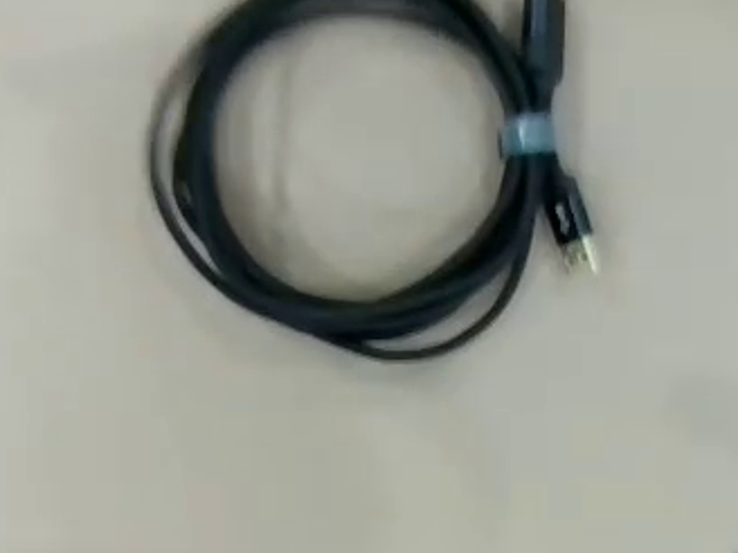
Please report the distance between the lens and the point at (x=340, y=500).
A: 508 millimeters
B: 294 millimeters
Answer:
B
Checking: how far is the point at (x=370, y=545) from my camera right now?
A: 85 millimeters
B: 294 millimeters
C: 158 millimeters
D: 546 millimeters
Answer:
B
Measure how far the point at (x=430, y=203) and the point at (x=370, y=545) are from each other.
A: 329 millimeters
B: 128 millimeters
C: 205 millimeters
D: 80 millimeters
Answer:
B
What's the z-distance of the point at (x=721, y=342) from the camera?
A: 272 millimeters
B: 457 millimeters
Answer:
A
